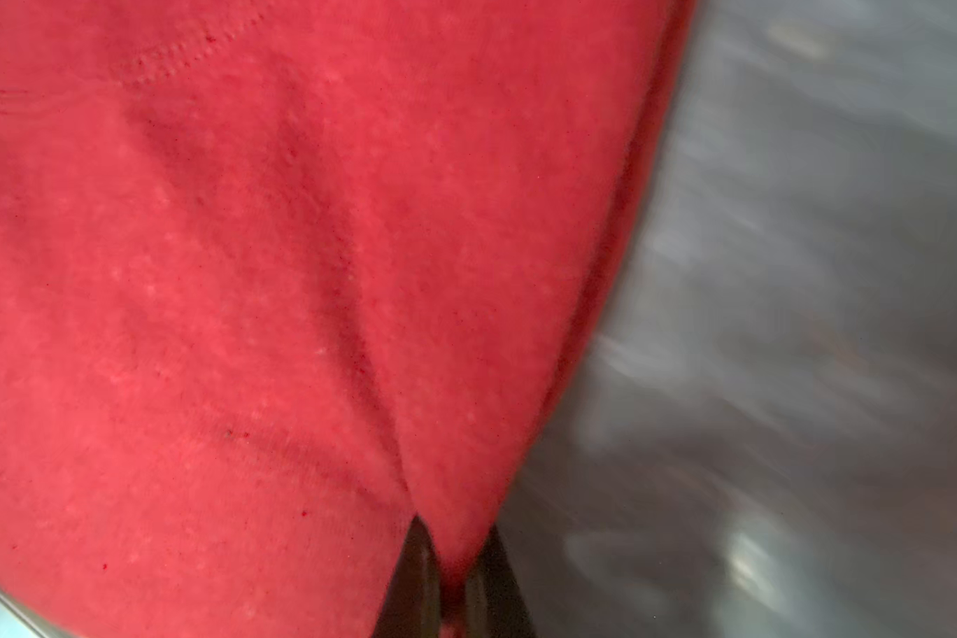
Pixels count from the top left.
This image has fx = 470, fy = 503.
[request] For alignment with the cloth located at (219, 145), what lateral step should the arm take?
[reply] Left: 50 millimeters.
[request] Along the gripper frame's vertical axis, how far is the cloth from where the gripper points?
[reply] Up: 66 millimeters.
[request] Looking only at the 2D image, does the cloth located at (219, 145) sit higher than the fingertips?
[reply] Yes.
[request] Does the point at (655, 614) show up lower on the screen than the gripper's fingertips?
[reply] Yes.
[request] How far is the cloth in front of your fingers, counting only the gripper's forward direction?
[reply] 39 millimeters.
